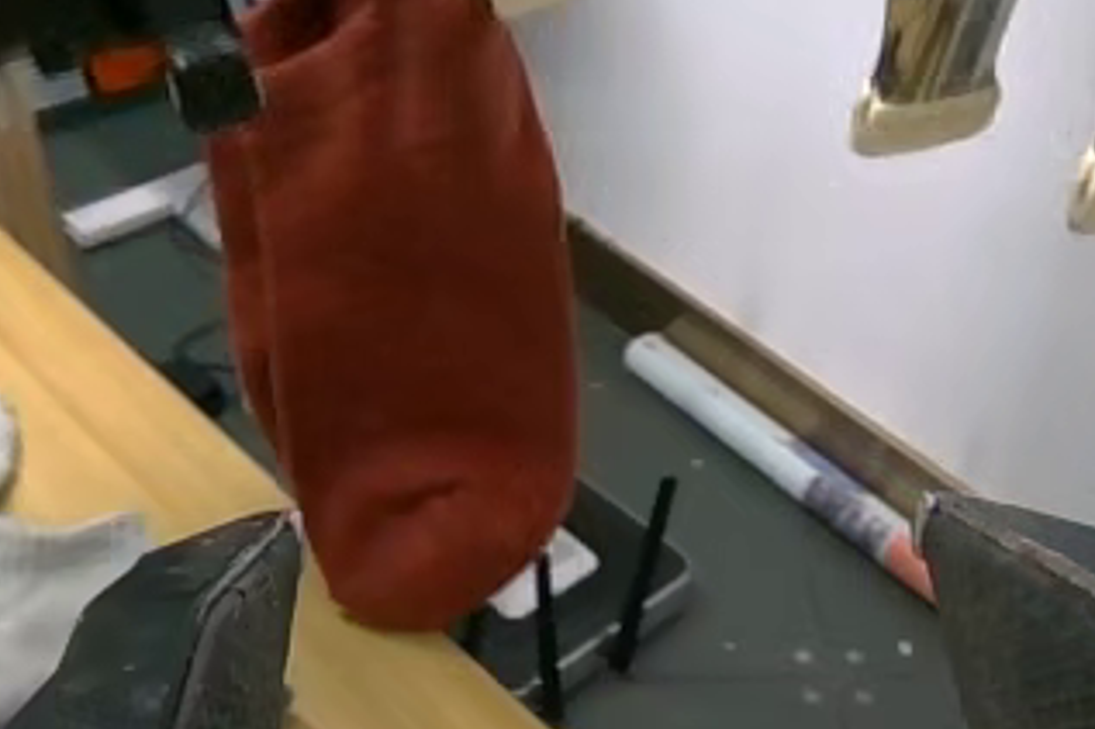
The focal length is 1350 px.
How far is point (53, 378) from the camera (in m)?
0.476
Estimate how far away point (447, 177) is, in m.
0.329
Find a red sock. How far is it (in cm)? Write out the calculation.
Pixel: (409, 233)
Edges: (267, 295), (566, 260)
Span in pixels = √((566 − 267)² + (295 − 260)²) = 301 px
True span ≈ 7.8 cm
Depth = focal length × true span ÷ span in pixels = 1350 × 7.8 ÷ 301 = 35.0 cm
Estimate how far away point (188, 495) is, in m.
0.426
